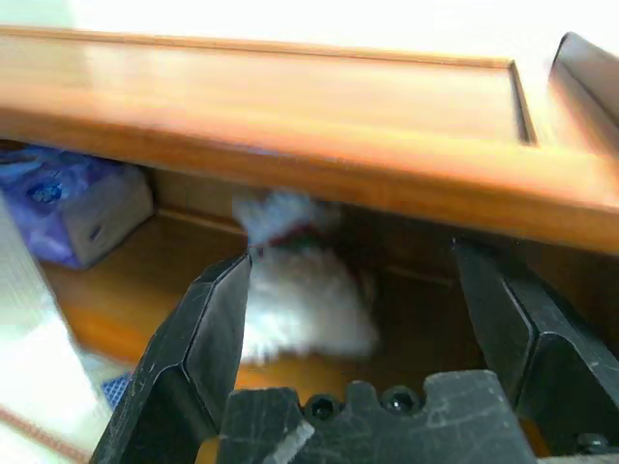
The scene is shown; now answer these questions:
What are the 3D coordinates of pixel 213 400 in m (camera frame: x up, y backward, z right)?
(-0.034, -0.077, -0.019)

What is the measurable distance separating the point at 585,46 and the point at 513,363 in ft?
0.633

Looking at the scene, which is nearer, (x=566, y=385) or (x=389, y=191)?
(x=566, y=385)

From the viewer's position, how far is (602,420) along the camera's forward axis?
62 millimetres

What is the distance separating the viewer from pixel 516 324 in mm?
74

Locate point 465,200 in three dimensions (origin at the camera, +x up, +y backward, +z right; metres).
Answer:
(0.007, -0.085, 0.036)

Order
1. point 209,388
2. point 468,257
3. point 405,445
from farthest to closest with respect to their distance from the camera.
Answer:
point 468,257 → point 209,388 → point 405,445

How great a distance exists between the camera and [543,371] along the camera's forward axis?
69 mm

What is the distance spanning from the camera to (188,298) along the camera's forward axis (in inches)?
3.41

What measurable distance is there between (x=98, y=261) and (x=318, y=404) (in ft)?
1.229

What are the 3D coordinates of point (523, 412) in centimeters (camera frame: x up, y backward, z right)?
(-3.6, -7.5, 4.4)

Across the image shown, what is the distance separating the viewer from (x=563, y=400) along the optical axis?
0.221 ft

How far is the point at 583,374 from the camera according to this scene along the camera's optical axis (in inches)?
2.53

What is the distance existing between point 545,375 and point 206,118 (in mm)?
110

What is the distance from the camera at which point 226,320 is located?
9.1 cm

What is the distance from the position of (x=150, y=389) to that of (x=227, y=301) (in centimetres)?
3.2

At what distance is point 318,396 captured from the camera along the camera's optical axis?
0.204 ft

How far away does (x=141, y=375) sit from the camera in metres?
0.068

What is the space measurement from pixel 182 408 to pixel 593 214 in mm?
90

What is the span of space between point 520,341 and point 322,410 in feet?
0.133

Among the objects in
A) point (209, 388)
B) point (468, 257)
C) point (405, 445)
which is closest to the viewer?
point (405, 445)

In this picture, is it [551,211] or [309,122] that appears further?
[309,122]
